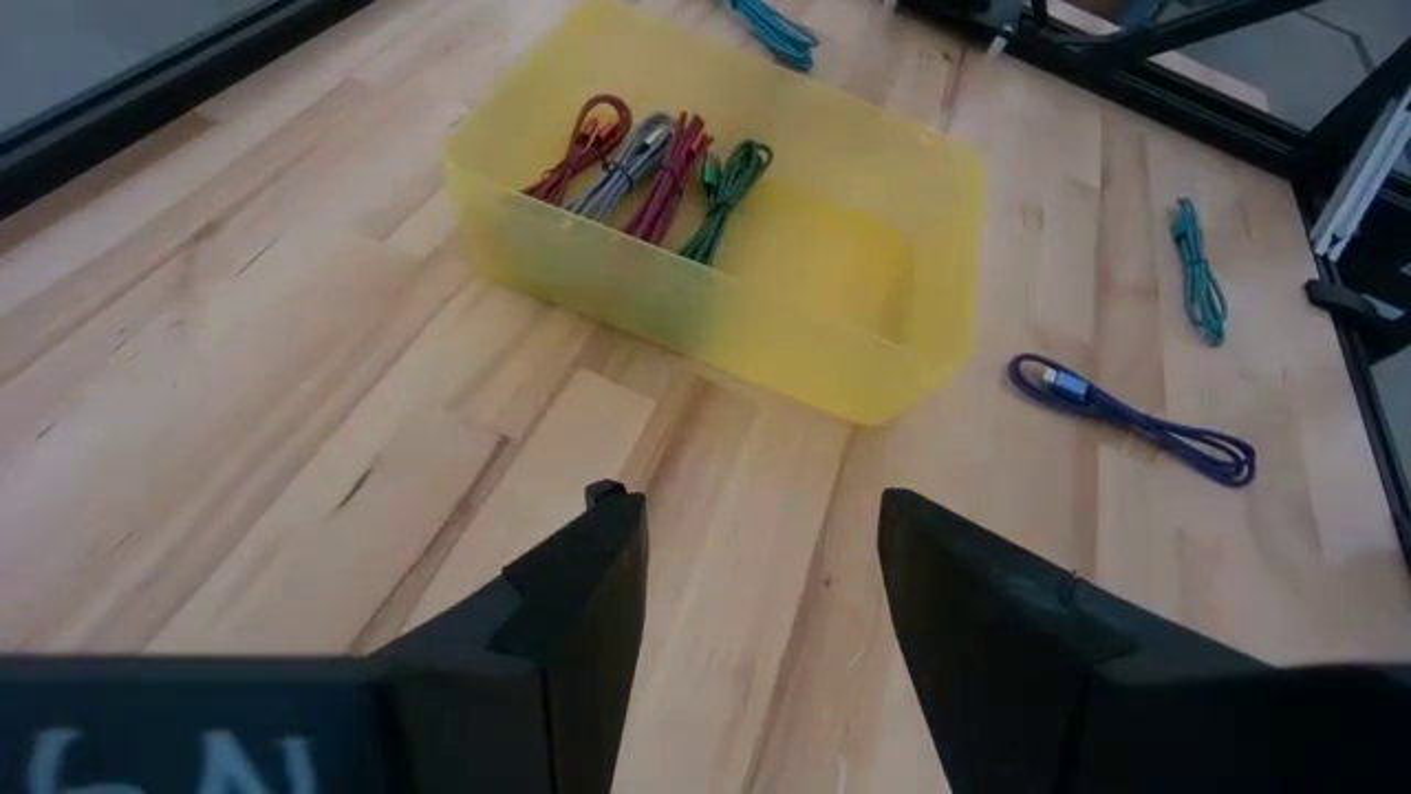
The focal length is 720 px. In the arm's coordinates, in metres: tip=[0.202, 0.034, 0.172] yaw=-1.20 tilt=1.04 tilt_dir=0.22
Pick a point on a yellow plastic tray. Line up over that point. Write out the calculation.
Yellow plastic tray: at (854, 351)
Spot straight below the gripper: (613, 781)
Gap right in the picture ≈ 0.089 m
Gap up in the picture ≈ 0.173 m
Picture right, in the arm's axes = (cos(yaw), sin(yaw)) = (cos(-1.20), sin(-1.20)) = (0.362, -0.932)
Picture up, in the arm's axes = (-sin(yaw), cos(yaw)) = (0.932, 0.362)
Move = gap right × picture right + gap up × picture up = 0.089 × (0.362, -0.932) + 0.173 × (0.932, 0.362) = (0.193, -0.020) m
New position = tip + move = (0.202, 0.034) + (0.193, -0.020) = (0.395, 0.014) m
Distance to move = √(0.193² + (-0.020)²) = 0.194 m
Lined up before moving (within 0.02 m)? 0.194 ≥ 0.02, so no
